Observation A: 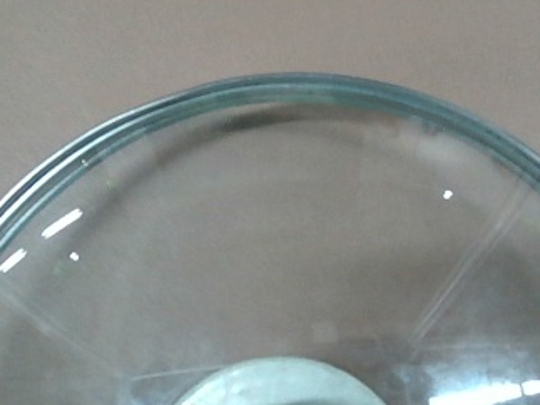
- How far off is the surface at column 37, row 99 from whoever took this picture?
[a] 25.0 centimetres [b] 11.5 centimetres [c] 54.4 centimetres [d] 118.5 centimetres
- a
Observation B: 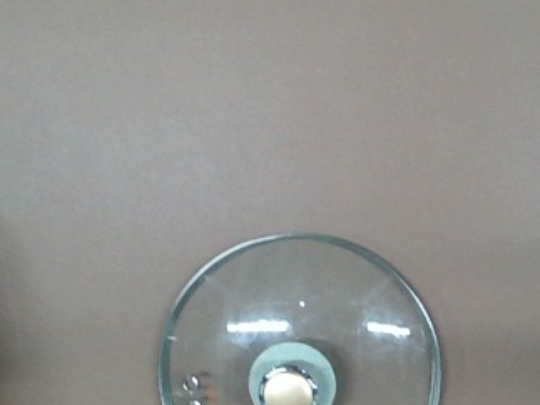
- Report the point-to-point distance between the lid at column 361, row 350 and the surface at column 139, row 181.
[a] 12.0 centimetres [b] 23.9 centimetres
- b
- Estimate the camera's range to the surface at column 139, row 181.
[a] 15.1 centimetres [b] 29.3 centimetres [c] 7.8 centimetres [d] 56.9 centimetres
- d
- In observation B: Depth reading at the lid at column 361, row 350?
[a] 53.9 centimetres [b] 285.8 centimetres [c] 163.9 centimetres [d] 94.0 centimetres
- a
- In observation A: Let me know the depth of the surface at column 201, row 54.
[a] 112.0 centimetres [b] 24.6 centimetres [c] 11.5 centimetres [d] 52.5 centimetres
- b
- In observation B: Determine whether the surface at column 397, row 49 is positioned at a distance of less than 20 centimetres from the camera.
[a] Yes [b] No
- b
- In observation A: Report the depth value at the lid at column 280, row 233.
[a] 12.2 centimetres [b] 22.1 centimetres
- b
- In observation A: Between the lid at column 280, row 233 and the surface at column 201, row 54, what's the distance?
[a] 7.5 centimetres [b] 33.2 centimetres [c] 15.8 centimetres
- a
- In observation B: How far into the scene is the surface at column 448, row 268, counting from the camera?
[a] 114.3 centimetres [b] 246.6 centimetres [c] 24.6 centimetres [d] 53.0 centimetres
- d
